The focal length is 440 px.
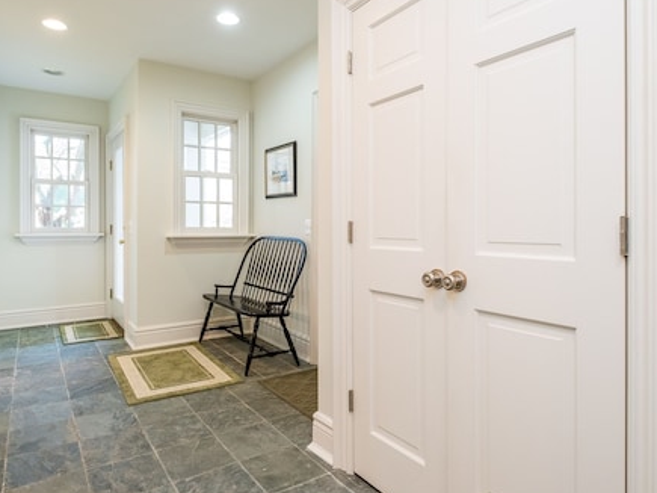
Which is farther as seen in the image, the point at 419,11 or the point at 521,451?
the point at 419,11

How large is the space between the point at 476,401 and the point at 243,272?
3.10 meters

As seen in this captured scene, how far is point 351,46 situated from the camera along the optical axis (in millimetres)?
1846

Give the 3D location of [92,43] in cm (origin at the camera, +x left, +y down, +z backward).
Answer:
(181, -156, -317)

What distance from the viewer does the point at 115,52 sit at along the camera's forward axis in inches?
132

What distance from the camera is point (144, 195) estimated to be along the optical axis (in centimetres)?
367

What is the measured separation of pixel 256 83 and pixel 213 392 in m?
2.85

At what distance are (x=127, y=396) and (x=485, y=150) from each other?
2479 mm

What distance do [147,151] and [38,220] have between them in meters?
1.73

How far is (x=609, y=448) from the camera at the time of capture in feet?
3.71

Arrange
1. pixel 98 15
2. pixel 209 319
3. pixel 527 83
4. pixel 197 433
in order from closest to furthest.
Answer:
pixel 527 83, pixel 197 433, pixel 98 15, pixel 209 319

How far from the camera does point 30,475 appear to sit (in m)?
1.83

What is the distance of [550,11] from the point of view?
3.90 ft

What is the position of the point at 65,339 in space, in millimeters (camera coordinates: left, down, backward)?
(2427, 853, -3905)

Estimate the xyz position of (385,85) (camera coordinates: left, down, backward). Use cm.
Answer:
(-22, -62, -168)

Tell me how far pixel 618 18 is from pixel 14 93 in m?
5.07

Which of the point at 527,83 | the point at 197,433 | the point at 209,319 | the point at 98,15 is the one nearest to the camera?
the point at 527,83

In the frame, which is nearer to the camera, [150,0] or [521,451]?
[521,451]

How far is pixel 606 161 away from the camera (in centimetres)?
110

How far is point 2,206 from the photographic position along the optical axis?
4.18m

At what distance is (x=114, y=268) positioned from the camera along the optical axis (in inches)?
186

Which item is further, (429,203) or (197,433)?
(197,433)

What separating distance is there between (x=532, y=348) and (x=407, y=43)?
112 centimetres
